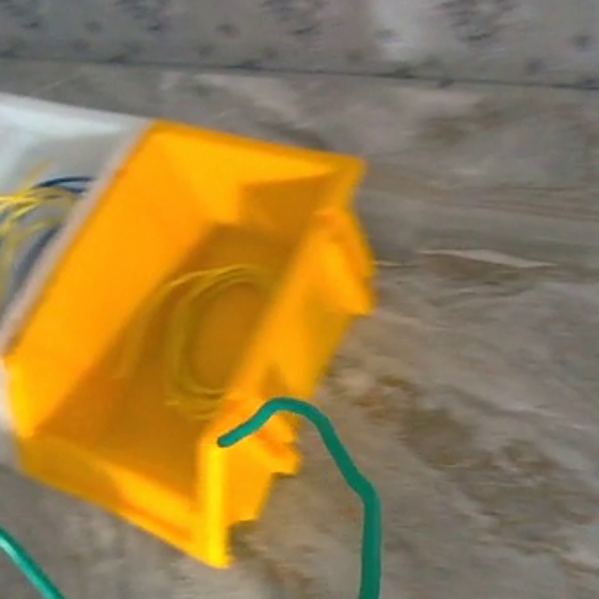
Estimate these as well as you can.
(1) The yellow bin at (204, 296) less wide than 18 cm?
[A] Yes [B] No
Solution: [A] Yes
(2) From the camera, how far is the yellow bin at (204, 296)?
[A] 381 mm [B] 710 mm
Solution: [A] 381 mm
